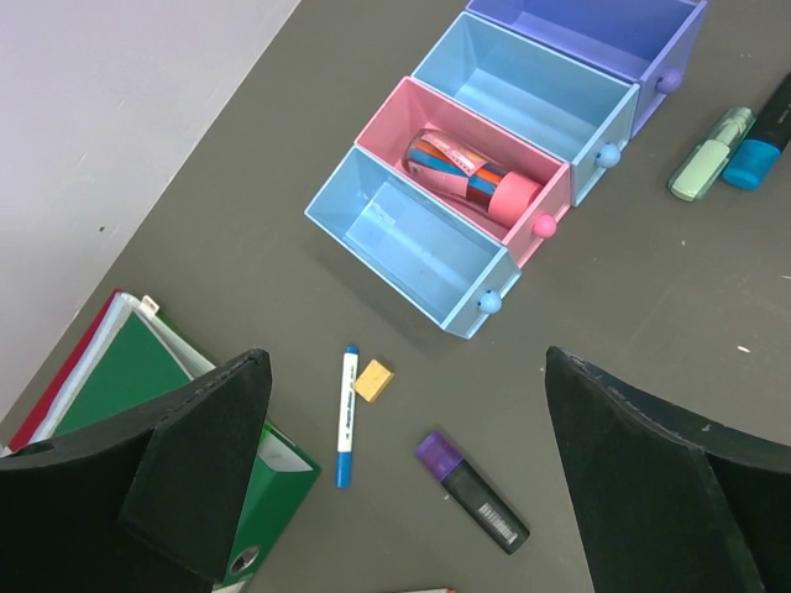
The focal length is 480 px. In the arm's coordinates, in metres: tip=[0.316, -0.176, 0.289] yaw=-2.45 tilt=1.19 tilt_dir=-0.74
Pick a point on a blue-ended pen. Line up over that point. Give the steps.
Blue-ended pen: at (350, 358)
Where the gripper would land: (524, 412)
Gap right in the image ≈ -0.150 m
Gap up in the image ≈ 0.051 m
Image right, in the arm's axes = (cos(yaw), sin(yaw)) = (cos(-2.45), sin(-2.45)) = (-0.770, -0.638)
Image up, in the arm's axes = (-sin(yaw), cos(yaw)) = (0.638, -0.770)
Move = gap right * image right + gap up * image up = -0.150 * (-0.770, -0.638) + 0.051 * (0.638, -0.770) = (0.148, 0.056) m
New position = tip + move = (0.316, -0.176) + (0.148, 0.056) = (0.464, -0.120) m
Distance to move = sqrt(0.148^2 + 0.056^2) = 0.158 m
Lined up before the move (within 0.02 m)? 0.158 >= 0.02, so no
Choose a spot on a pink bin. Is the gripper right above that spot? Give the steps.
Pink bin: at (413, 108)
Where the gripper would land: (524, 412)
Gap right in the image ≈ -0.072 m
Gap up in the image ≈ 0.272 m
Image right, in the arm's axes = (cos(yaw), sin(yaw)) = (cos(-2.45), sin(-2.45)) = (-0.770, -0.638)
Image up, in the arm's axes = (-sin(yaw), cos(yaw)) = (0.638, -0.770)
Move = gap right * image right + gap up * image up = -0.072 * (-0.770, -0.638) + 0.272 * (0.638, -0.770) = (0.229, -0.164) m
New position = tip + move = (0.316, -0.176) + (0.229, -0.164) = (0.545, -0.340) m
Distance to move = sqrt(0.229^2 + (-0.164)^2) = 0.282 m
Lined up (within 0.02 m)? 0.282 >= 0.02, so no
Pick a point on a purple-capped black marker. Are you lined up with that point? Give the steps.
Purple-capped black marker: at (446, 463)
Where the gripper would land: (524, 412)
Gap right in the image ≈ -0.061 m
Gap up in the image ≈ -0.039 m
Image right, in the arm's axes = (cos(yaw), sin(yaw)) = (cos(-2.45), sin(-2.45)) = (-0.770, -0.638)
Image up, in the arm's axes = (-sin(yaw), cos(yaw)) = (0.638, -0.770)
Move = gap right * image right + gap up * image up = -0.061 * (-0.770, -0.638) + (-0.039) * (0.638, -0.770) = (0.022, 0.069) m
New position = tip + move = (0.316, -0.176) + (0.022, 0.069) = (0.338, -0.107) m
Distance to move = sqrt(0.022^2 + 0.069^2) = 0.072 m
Lined up (within 0.02 m)? 0.072 >= 0.02, so no
